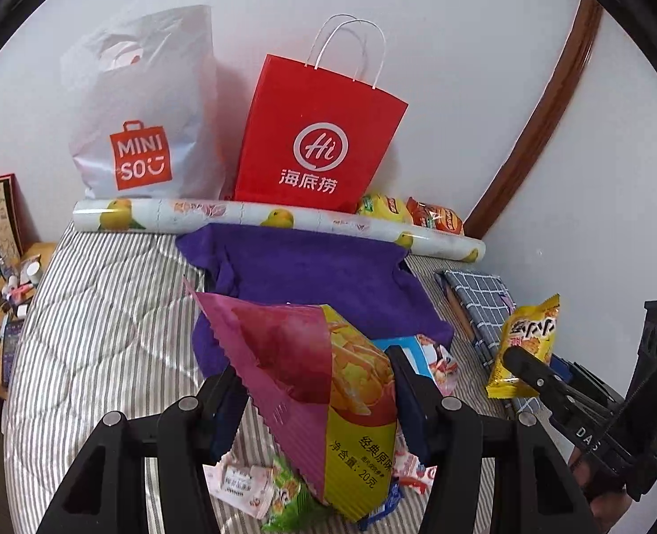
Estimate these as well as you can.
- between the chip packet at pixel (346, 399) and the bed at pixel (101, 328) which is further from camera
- The bed
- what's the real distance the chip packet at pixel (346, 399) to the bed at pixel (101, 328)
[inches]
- 12.0 inches
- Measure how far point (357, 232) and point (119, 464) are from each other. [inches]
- 17.9 inches
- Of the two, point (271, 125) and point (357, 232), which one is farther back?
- Point (357, 232)
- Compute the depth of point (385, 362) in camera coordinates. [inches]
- 3.9 inches
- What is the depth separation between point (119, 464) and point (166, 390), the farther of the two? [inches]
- 7.1 inches
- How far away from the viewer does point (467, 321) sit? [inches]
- 18.1 inches
